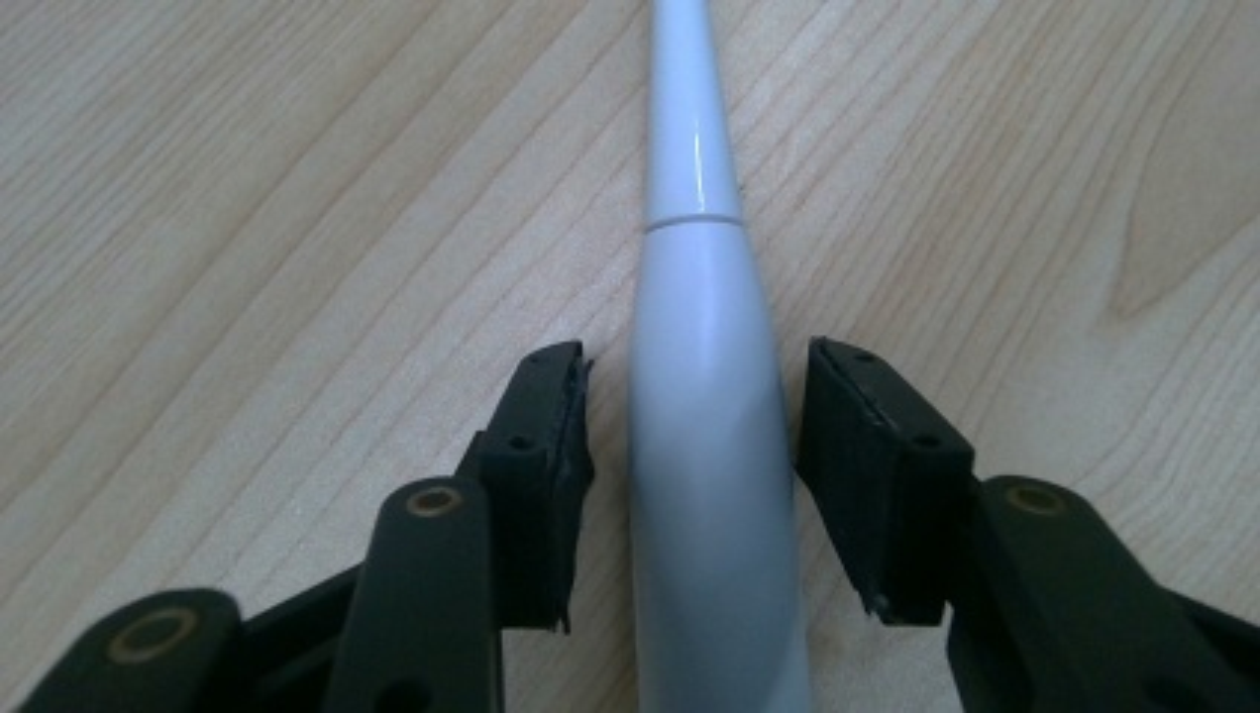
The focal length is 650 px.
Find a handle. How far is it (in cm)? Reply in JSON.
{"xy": [708, 432], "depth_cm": 8.4}
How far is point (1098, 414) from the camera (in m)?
0.109
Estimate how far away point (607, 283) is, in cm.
11.3
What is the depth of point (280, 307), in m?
0.114
